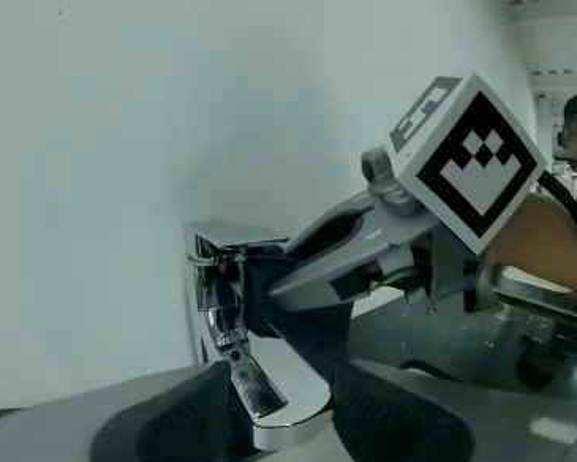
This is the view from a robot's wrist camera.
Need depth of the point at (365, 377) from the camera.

69 millimeters

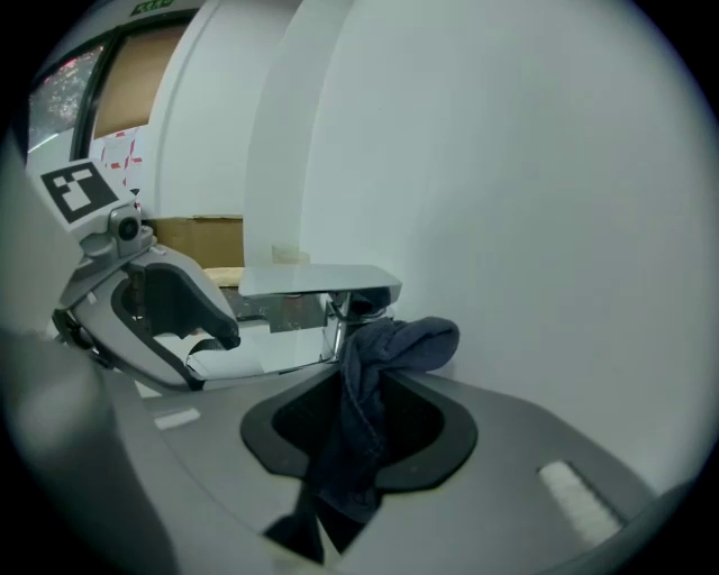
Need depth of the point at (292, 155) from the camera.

441 millimeters

